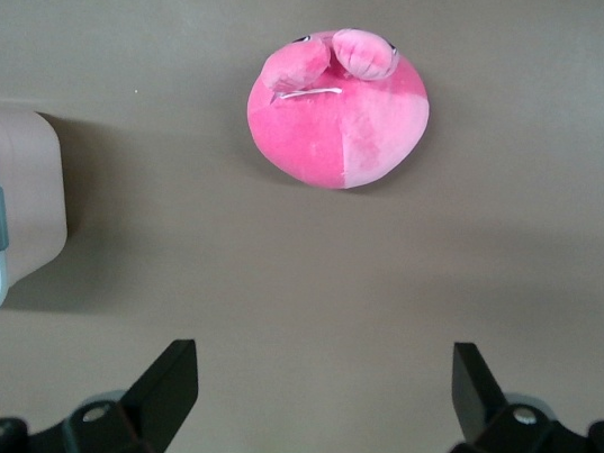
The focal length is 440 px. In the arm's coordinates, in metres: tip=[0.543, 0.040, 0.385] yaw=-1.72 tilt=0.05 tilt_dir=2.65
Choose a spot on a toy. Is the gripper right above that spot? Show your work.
Toy: at (340, 115)
Going straight down, the gripper lands at: (351, 192)
Error right in the picture ≈ -0.006 m
Error up in the picture ≈ 0.092 m
Picture right, in the arm's axes = (cos(yaw), sin(yaw)) = (cos(-1.72), sin(-1.72)) = (-0.149, -0.989)
Picture up, in the arm's axes = (-sin(yaw), cos(yaw)) = (0.989, -0.149)
Move = error right × picture right + error up × picture up = -0.006 × (-0.149, -0.989) + 0.092 × (0.989, -0.149) = (0.092, -0.008) m
Target = tip + move = (0.543, 0.040) + (0.092, -0.008) = (0.635, 0.032) m
Distance to move = √(0.092² + (-0.008)²) = 0.092 m
Lined up (within 0.02 m)? 0.092 ≥ 0.02, so no
